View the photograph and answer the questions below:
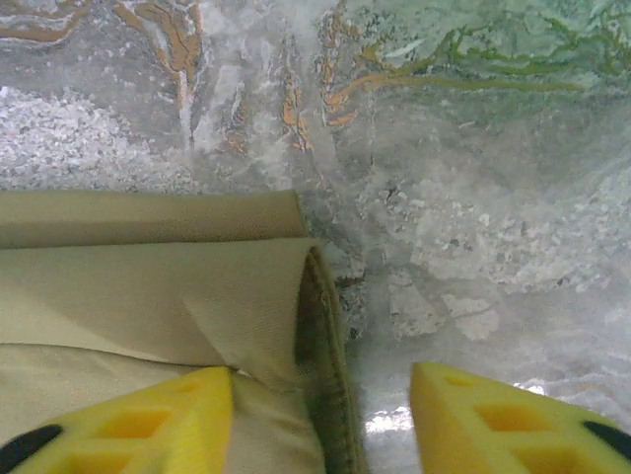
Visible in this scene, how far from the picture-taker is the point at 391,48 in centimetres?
10.3

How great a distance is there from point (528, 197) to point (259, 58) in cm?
8.3

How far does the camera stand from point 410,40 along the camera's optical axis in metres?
0.102

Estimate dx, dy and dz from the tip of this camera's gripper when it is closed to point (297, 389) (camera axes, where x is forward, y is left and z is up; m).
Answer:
(0.008, 0.006, -0.005)

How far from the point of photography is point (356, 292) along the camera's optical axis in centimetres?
11.2

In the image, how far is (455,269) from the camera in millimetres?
108

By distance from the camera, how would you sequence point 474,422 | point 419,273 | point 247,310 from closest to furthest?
point 474,422 → point 247,310 → point 419,273

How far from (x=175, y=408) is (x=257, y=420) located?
0.036m

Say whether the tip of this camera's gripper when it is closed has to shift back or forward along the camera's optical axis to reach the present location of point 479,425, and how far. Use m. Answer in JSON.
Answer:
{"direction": "back", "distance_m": 0.030}

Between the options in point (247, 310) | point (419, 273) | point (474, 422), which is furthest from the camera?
point (419, 273)

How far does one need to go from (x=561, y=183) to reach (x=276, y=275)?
0.079m

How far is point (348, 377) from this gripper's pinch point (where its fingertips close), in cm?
1.4

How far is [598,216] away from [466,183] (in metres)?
0.036

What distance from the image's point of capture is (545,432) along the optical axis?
0.200ft

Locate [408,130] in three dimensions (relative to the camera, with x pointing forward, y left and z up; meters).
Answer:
(0.105, -0.025, 0.029)

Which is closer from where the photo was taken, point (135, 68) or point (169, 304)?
point (169, 304)

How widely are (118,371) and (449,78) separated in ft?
0.394

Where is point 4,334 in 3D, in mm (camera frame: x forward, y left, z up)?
(103, 84, -26)

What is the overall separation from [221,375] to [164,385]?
0.041 ft

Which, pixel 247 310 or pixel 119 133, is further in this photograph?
pixel 119 133

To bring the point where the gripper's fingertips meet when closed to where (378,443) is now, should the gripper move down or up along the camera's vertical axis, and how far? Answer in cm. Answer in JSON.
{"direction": "down", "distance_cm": 2.7}

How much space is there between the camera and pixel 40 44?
4.55 inches

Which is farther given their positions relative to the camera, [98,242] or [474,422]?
[98,242]

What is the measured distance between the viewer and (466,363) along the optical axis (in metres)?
0.110

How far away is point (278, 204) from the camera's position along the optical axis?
0.100 meters

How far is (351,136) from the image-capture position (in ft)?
0.351

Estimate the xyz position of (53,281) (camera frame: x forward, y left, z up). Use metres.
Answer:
(0.096, 0.066, -0.011)
